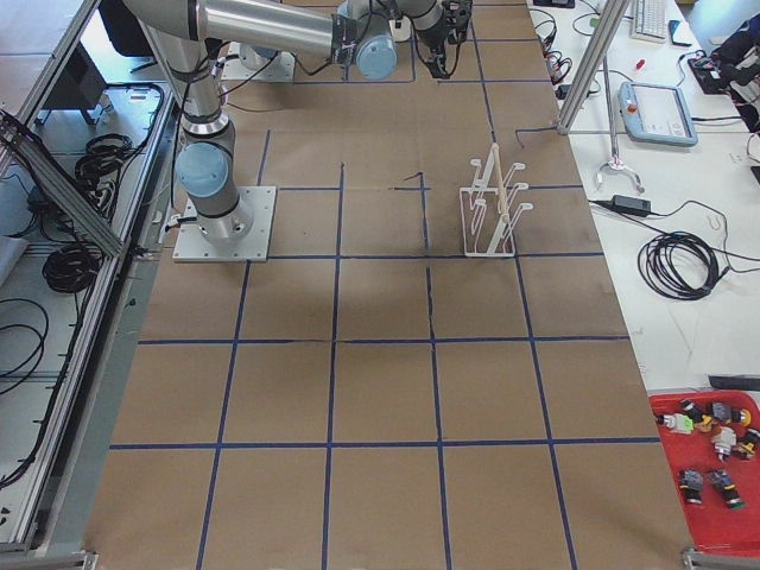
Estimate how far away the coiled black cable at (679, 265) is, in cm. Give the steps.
Opposite edges: (639, 265), (719, 265)
Actual size ≈ 21.1 cm
Size in the image = 719 - 639 = 80 px
Focal length ≈ 440 px
Distance from the camera = focal length × actual size / size in the image = 440 × 21.1 / 80 = 116.0 cm
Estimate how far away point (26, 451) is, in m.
1.56
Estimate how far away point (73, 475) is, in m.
1.67
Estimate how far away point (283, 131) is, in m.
1.42
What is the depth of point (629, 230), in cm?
130.5
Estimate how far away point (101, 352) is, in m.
1.90
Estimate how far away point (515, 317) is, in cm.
108.7
